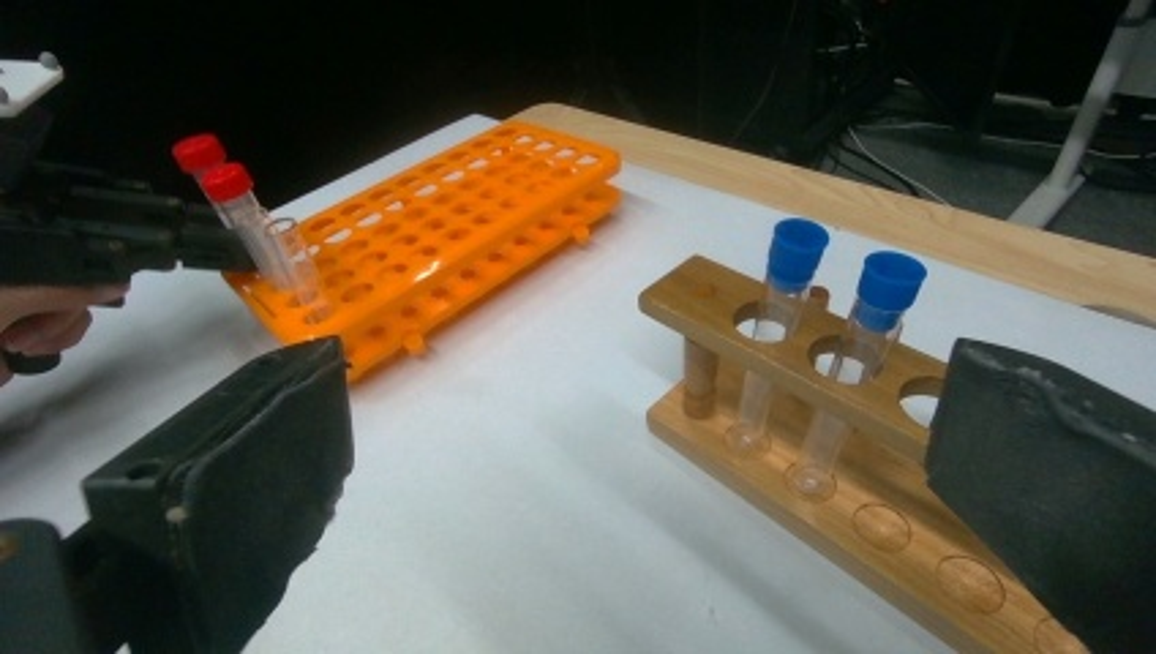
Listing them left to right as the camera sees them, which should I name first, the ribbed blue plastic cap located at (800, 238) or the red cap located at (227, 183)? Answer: The red cap
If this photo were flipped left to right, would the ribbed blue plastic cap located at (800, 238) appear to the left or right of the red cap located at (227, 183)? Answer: Left
